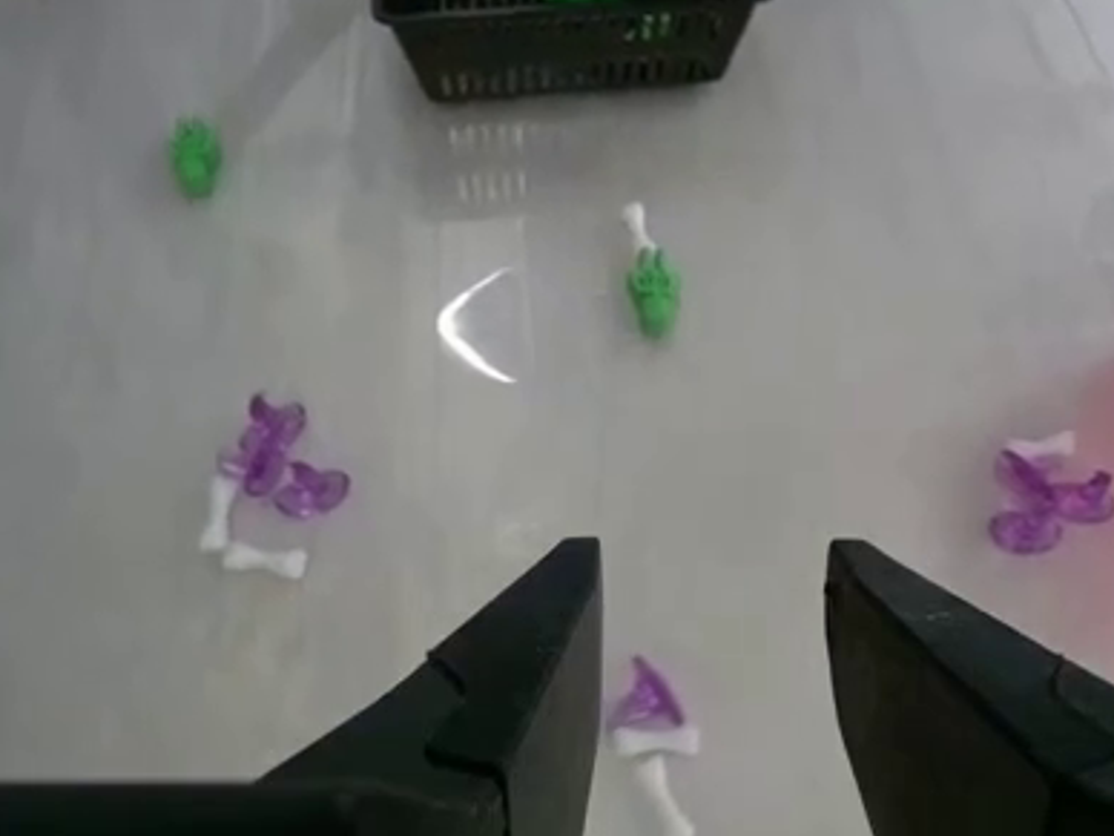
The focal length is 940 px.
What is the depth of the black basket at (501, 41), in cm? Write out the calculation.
True span ≈ 14.6 cm
Opposite edges: (374, 11), (750, 11)
Span in the image = 750 − 374 = 376 px
Depth = focal length × true span / span in the image = 940 × 14.6 / 376 = 36.5 cm
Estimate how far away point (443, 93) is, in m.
0.392
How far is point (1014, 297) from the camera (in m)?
0.361
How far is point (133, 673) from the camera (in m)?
0.276
